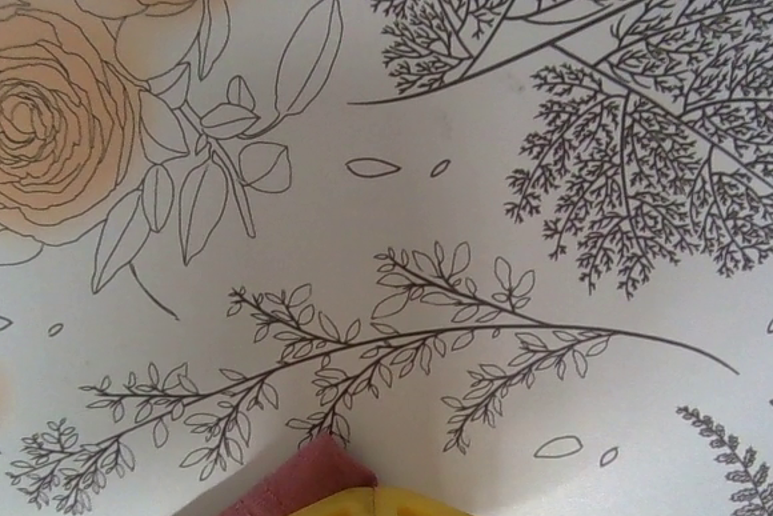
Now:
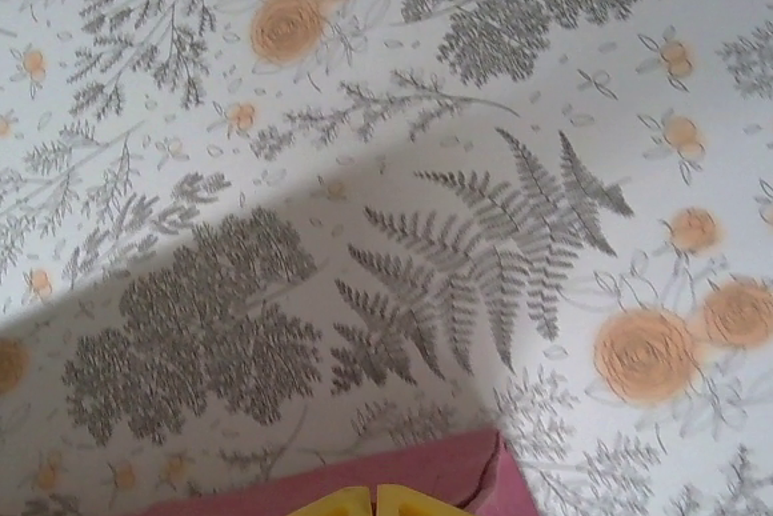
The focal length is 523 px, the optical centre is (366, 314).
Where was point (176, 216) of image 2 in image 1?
out of view
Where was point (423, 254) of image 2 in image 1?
out of view
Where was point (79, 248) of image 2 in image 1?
out of view
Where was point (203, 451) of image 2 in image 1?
out of view
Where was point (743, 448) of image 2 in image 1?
out of view
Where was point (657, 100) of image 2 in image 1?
out of view
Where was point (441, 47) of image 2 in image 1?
[517, 176]
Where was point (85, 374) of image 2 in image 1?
out of view
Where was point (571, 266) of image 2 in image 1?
out of view
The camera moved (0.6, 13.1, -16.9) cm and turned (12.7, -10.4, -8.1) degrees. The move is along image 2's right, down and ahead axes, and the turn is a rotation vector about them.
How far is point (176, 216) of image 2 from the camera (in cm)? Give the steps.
Same point in image 1: out of view, so can't triangulate
Depth ≈ 27.3 cm
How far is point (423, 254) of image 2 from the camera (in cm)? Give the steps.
Same point in image 1: out of view, so can't triangulate
Depth ≈ 24.4 cm
